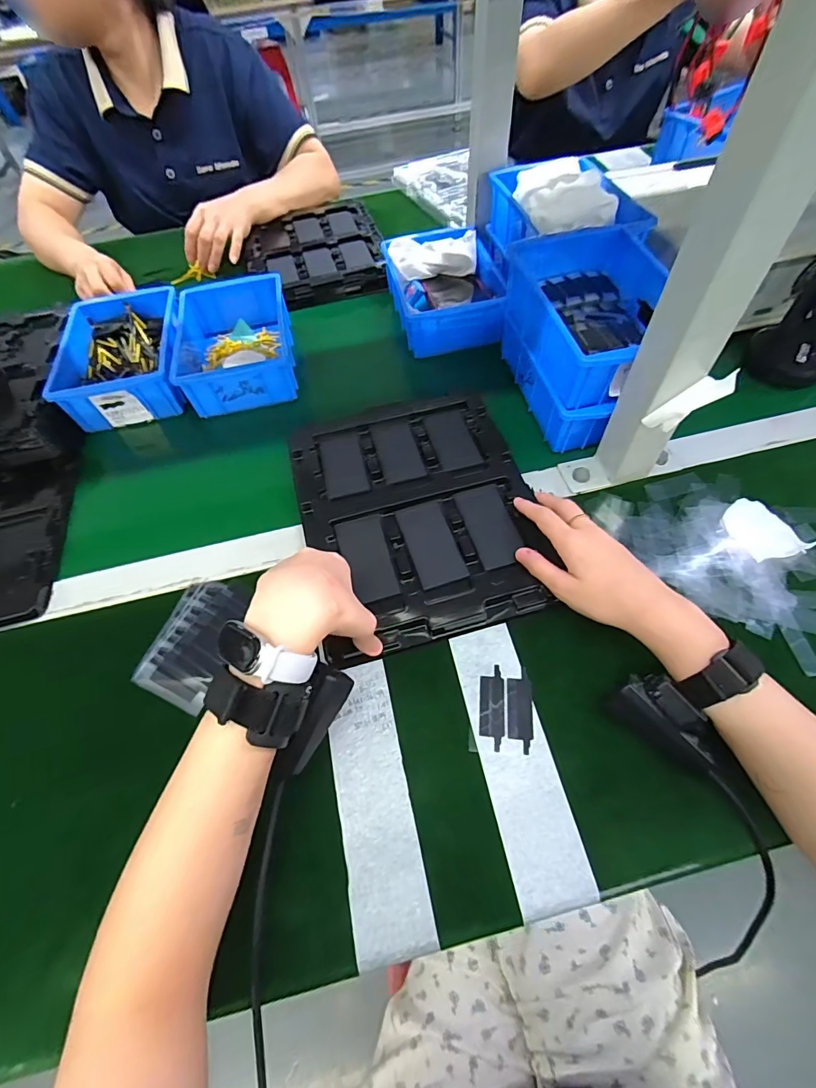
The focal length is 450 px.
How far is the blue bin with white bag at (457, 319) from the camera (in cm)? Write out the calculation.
Edge pixels: (434, 230), (460, 351)
True size ≈ 17.1 cm
Size in the image = √((460 - 434)² + (351 - 230)²) = 124 px
Depth = focal length × true size / size in the image = 450 × 17.1 / 124 = 62.1 cm
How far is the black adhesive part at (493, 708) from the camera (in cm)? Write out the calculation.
Edge pixels: (495, 664), (497, 751)
True size ≈ 6.9 cm
Size in the image = √((497 - 495)² + (751 - 664)²) = 87 px
Depth = focal length × true size / size in the image = 450 × 6.9 / 87 = 35.7 cm
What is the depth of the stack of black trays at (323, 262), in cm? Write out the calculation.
Edge pixels: (246, 271), (381, 237)
True size ≈ 23.3 cm
Size in the image = √((381 - 246)² + (271 - 237)²) = 139 px
Depth = focal length × true size / size in the image = 450 × 23.3 / 139 = 75.4 cm
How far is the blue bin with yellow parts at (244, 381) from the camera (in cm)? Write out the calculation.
Edge pixels: (234, 279), (233, 413)
True size ≈ 17.7 cm
Size in the image = √((234 - 233)² + (413 - 279)²) = 134 px
Depth = focal length × true size / size in the image = 450 × 17.7 / 134 = 59.4 cm
